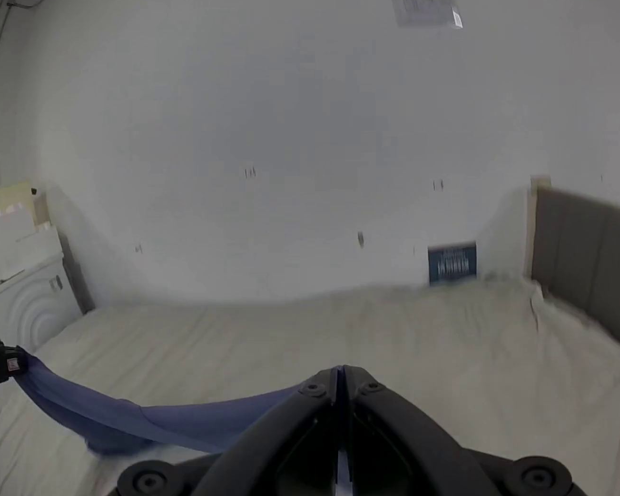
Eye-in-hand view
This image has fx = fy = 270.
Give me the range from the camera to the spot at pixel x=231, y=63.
The depth is 792 mm.
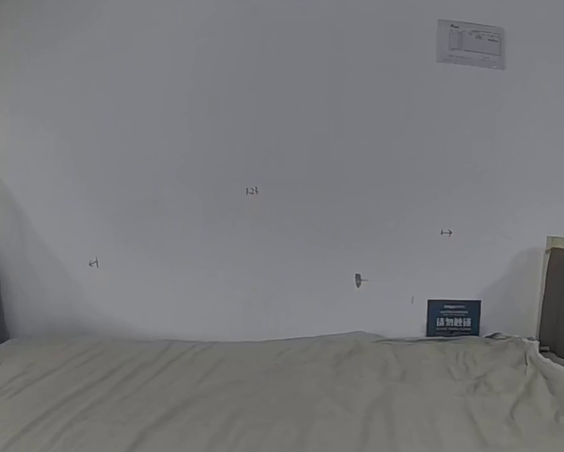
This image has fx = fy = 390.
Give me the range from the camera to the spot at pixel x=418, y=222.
The depth is 1151 mm.
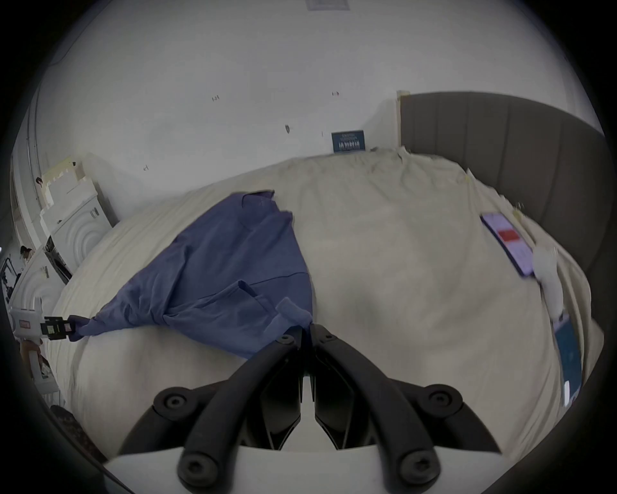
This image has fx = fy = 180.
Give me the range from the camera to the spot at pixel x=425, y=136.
The depth is 542 mm.
